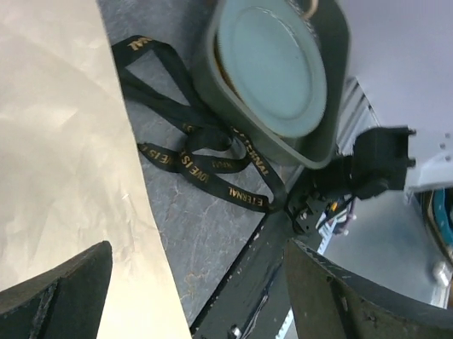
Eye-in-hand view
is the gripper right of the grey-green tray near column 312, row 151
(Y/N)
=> N
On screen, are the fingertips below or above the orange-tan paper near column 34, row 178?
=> below
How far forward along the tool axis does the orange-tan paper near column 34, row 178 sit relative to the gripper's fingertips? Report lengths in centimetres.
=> about 13 centimeters
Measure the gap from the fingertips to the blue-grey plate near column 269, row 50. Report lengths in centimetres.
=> about 43 centimeters
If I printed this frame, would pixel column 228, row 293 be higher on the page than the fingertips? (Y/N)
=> N
